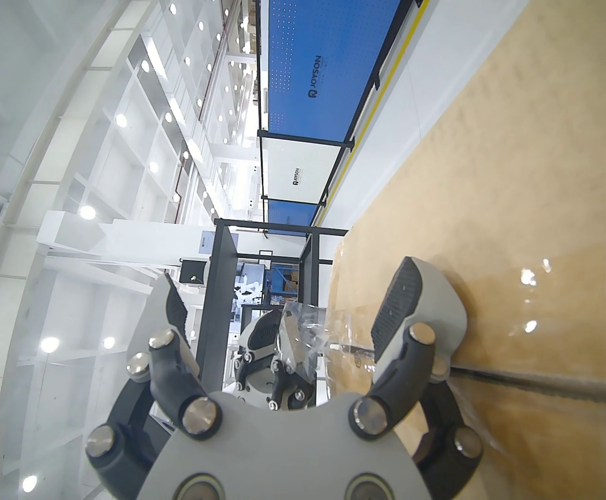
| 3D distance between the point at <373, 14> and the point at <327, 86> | 0.62 m |
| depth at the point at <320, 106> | 2.22 m |
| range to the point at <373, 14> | 1.57 m |
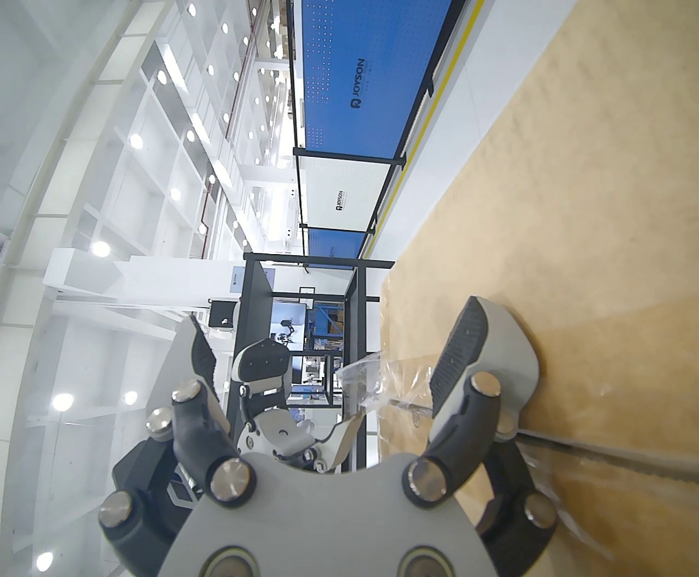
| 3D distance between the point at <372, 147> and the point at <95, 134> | 3.85 m |
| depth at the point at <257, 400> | 0.26 m |
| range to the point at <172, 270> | 3.61 m |
